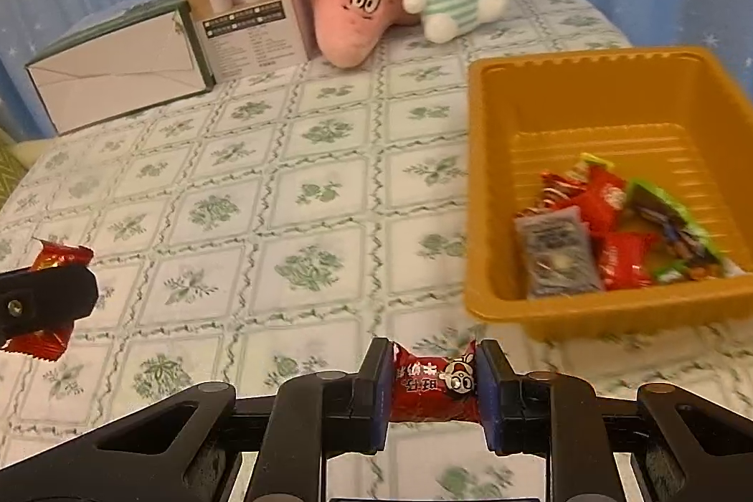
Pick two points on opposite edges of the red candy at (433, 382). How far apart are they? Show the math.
Physical span ~ 1.6 cm
Edges: (433, 357), (434, 421)
Apparent span = sqrt((434 - 433)**2 + (421 - 357)**2) = 64 px
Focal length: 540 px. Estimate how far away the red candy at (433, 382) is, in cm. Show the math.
Distance = focal length * physical span / apparent span = 540 * 1.6 / 64 = 13.5 cm
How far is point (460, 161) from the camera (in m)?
0.445
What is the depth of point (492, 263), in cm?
27.9
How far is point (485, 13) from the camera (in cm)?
61.5
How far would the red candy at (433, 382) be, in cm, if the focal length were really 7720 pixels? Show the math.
Distance = focal length * physical span / apparent span = 7720 * 1.6 / 64 = 193.0 cm
